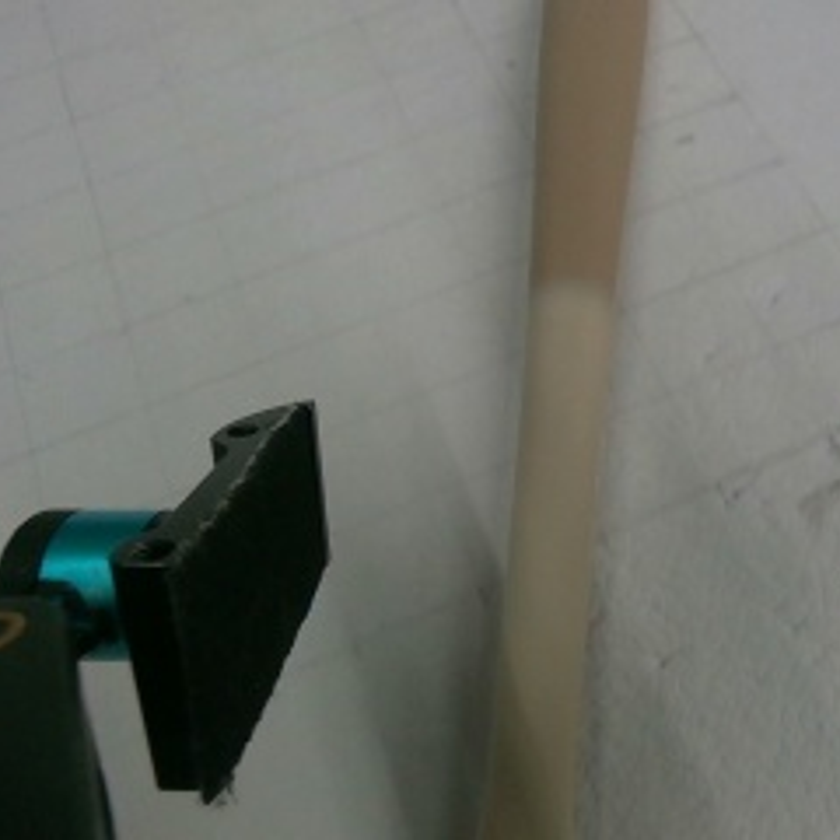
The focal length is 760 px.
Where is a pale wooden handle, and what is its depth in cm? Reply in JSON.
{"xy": [589, 159], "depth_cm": 16.4}
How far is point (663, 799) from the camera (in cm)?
12.3
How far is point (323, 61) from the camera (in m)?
0.179
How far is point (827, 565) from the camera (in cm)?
13.5
